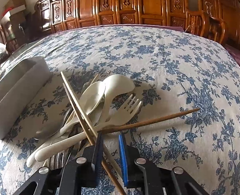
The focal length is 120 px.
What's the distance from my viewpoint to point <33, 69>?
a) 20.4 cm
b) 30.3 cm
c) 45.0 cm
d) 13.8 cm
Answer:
a
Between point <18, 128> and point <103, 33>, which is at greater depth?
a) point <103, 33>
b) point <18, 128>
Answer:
a
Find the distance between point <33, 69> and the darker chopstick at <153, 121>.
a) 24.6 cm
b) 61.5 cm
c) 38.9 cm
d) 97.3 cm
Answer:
a
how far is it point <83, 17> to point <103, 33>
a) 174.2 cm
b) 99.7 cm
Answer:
b
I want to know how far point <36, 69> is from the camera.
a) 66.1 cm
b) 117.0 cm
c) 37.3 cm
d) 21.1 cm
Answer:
d
